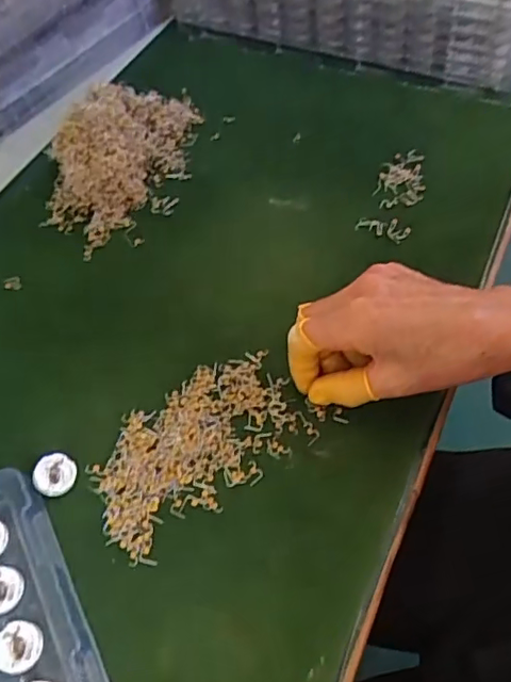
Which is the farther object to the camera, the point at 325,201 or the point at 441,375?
the point at 325,201

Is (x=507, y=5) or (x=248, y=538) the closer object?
(x=248, y=538)

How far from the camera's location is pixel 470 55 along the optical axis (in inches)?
20.94

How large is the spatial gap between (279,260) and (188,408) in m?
0.14

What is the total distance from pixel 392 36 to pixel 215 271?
0.28m

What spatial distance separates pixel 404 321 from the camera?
1.088 ft

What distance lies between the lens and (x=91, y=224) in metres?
0.49

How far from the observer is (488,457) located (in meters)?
0.51

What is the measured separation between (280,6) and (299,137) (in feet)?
0.47

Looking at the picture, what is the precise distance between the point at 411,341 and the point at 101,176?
28.3 cm

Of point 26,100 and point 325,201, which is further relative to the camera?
point 26,100

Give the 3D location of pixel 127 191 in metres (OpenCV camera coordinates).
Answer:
(-0.100, -0.117, 0.494)

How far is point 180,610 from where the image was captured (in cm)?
31.9

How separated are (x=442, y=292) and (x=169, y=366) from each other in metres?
0.18

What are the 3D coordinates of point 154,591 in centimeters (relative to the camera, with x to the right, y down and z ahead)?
(-5.3, 13.4, 32.7)

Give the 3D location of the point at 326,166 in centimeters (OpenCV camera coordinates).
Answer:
(5.9, -14.4, 51.7)

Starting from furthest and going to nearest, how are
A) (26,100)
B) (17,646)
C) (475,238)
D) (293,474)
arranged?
1. (26,100)
2. (475,238)
3. (293,474)
4. (17,646)

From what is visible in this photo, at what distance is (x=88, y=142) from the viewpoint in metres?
0.49

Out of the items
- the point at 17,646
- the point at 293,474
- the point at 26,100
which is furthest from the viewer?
the point at 26,100

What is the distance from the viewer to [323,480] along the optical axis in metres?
0.36

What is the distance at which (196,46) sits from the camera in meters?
0.64

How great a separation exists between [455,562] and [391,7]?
0.46 metres

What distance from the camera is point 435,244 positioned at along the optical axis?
456 mm
